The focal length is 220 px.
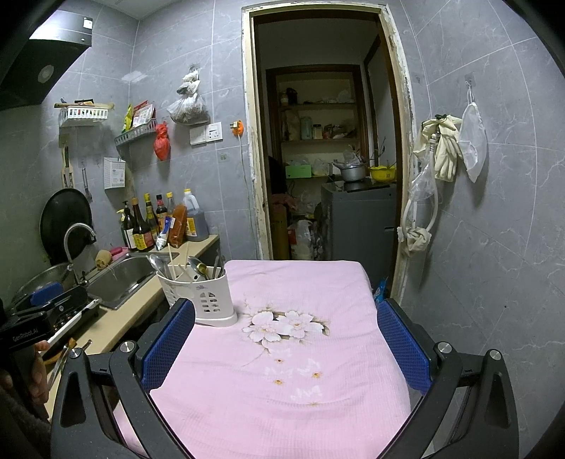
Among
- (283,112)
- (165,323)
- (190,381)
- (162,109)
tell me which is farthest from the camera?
(283,112)

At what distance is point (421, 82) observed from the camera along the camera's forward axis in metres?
0.655

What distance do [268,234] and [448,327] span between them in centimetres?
96.2

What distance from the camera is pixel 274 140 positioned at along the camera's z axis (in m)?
2.006

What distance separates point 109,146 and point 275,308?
1.158 meters

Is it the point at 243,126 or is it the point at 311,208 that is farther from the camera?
the point at 311,208

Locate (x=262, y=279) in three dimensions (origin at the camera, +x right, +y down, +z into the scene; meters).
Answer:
(-0.063, 0.122, 0.631)

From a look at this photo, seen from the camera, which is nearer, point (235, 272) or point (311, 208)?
point (235, 272)

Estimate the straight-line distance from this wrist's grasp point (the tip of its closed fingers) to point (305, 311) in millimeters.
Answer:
392

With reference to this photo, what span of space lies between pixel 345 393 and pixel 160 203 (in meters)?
1.118

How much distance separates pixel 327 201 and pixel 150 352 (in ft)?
4.912

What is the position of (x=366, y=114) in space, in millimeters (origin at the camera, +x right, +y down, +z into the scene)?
(804, -1203, 1765)

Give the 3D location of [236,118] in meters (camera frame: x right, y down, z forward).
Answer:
(-0.216, -0.538, 0.857)

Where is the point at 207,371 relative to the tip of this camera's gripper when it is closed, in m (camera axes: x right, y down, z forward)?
(-0.144, 0.212, 0.200)

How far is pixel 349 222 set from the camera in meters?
1.324

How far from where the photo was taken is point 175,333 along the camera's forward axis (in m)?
0.083

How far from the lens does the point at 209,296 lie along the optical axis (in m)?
0.433

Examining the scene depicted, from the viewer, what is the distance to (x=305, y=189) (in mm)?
2186

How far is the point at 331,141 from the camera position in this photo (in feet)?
6.716

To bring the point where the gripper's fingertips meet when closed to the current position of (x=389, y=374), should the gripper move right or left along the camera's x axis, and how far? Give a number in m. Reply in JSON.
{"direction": "right", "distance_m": 0.181}

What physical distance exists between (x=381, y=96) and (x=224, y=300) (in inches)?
71.93

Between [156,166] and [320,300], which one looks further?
[156,166]

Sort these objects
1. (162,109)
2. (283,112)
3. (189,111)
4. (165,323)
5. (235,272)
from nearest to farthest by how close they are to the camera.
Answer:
(165,323) < (235,272) < (189,111) < (162,109) < (283,112)

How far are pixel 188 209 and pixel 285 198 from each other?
3.903 ft

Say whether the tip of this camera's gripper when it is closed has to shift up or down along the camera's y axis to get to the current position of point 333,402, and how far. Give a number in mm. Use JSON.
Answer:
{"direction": "down", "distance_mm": 218}

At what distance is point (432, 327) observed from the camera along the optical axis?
2.641ft

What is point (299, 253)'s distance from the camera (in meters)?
2.001
